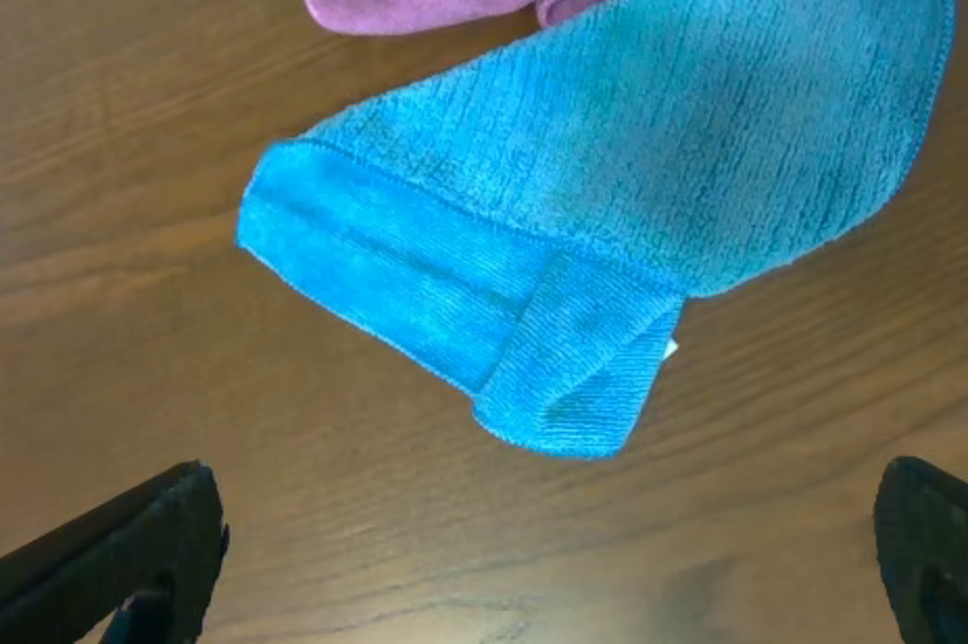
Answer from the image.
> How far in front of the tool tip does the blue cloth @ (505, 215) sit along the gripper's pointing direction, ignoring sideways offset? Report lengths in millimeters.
184 millimeters.
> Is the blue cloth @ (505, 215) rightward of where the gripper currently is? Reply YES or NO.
NO.
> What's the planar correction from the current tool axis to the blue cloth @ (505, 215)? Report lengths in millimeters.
Left: 14 millimeters and down: 24 millimeters.
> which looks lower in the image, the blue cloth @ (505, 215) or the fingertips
The fingertips.
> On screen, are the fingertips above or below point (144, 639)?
Above.
